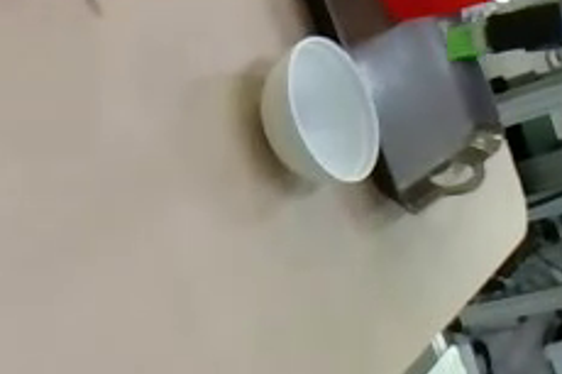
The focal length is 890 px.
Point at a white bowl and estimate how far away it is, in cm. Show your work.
Location: (316, 108)
Edge pixels: (320, 37), (320, 182)
Span in the image = 182 - 37 = 145 px
True span ~ 11.6 cm
Distance = focal length * true span / span in the image = 890 * 11.6 / 145 = 71.2 cm
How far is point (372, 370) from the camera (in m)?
0.80
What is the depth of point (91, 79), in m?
0.57
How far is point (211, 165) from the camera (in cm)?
65.6
